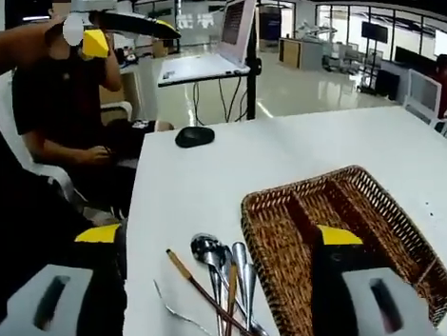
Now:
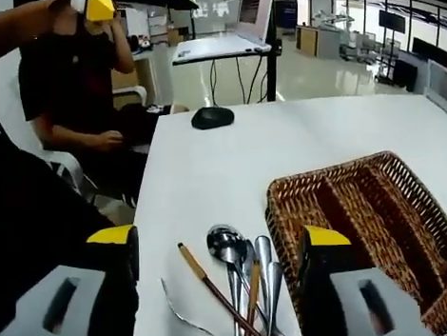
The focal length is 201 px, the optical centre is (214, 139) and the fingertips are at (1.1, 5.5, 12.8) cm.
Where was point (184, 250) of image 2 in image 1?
[171, 255]
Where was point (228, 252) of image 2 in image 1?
[210, 256]
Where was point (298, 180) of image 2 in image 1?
[268, 194]
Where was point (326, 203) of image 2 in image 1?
[295, 213]
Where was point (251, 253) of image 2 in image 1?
[229, 257]
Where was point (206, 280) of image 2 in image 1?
[192, 280]
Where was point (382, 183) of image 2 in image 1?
[348, 194]
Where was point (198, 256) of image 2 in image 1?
[184, 260]
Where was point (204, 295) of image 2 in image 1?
[191, 292]
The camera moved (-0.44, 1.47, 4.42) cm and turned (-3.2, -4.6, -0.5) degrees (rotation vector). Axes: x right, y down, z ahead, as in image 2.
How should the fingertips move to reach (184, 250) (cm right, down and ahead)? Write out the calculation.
Match in image 1: (171, 255)
Lens distortion: too large to triangulate
Estimated depth ~ 21.8 cm
Right of the camera ~ -3.8 cm
Down from the camera ~ 13.7 cm
Offset = (right, down, depth) - fingertips = (-3.8, 13.7, 21.8) - (1.1, 5.5, 12.8) = (-4.9, 8.2, 9.0) cm
Between the fingers? no
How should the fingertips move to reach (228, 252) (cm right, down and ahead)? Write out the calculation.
Match in image 1: (210, 256)
Lens distortion: too large to triangulate
Estimated depth ~ 21.3 cm
Right of the camera ~ 1.7 cm
Down from the camera ~ 13.5 cm
Offset = (right, down, depth) - fingertips = (1.7, 13.5, 21.3) - (1.1, 5.5, 12.8) = (0.6, 8.0, 8.5) cm
Between the fingers? no
